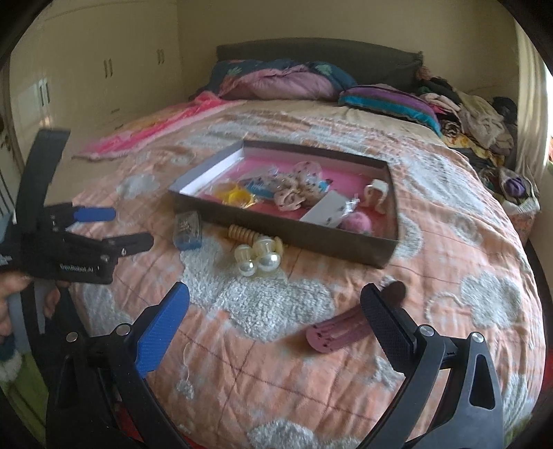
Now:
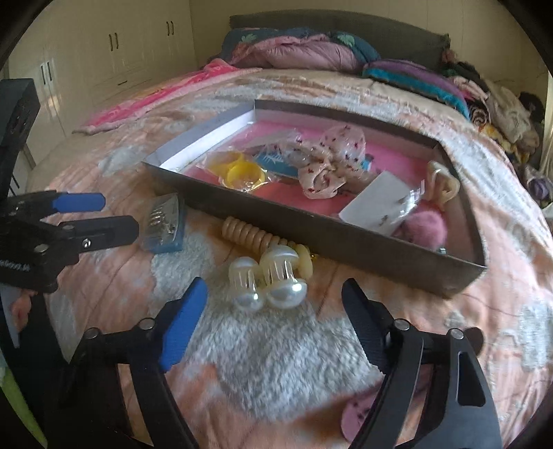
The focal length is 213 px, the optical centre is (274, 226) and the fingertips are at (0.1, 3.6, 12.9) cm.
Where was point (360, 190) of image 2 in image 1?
[314, 204]
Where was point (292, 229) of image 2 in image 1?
[271, 229]
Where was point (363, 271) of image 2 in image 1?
[317, 253]
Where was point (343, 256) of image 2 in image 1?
[304, 244]
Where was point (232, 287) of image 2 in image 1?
[237, 262]
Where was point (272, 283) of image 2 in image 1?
[259, 255]
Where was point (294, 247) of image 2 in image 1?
[272, 238]
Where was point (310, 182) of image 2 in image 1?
[281, 201]
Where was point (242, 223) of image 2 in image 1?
[240, 227]
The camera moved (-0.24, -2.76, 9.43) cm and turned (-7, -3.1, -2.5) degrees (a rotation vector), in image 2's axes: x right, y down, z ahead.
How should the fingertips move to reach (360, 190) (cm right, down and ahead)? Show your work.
Match in image 1: (314, 204)
Lens distortion: too large to triangulate
Estimated depth ~ 16.6 cm
Right of the camera ~ 7.2 cm
Down from the camera ~ -3.0 cm
From the fingertips = (right, down, depth) - fingertips = (7.2, -3.0, 16.6) - (0.1, 3.6, 12.9) = (7.1, -6.6, 3.7) cm
Would closing now pinch that exact spot? no
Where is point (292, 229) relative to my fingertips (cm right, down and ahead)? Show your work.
Match in image 1: (271, 229)
Lens distortion: small
With the camera's turn undone = (271, 229) rotated by (7, 3.1, 2.5) degrees = (283, 203)
Disparity in y = 203 - 229 = -26 px
Pixels from centre = 203 - 226 = -23 px
Depth = (focal length * move down - pixels from centre * move ahead) / disparity = (213 * (-2.76) - (-23) * 9.43) / (-26) = (-587.88 - (-216.89)) / (-26) = -370.99 / (-26) = 14.3 cm
Right of the camera = (x - centre x) * depth / focal length = (292 - 274) * 14.3 / 213 = 1.2 cm
Down from the camera = (y - centre y) * depth / focal length = (229 - 226) * 14.3 / 213 = 0.2 cm
From the fingertips = (right, down, depth) - fingertips = (1.2, 0.2, 14.3) - (0.1, 3.6, 12.9) = (1.1, -3.4, 1.4) cm
Would closing now pinch that exact spot? no
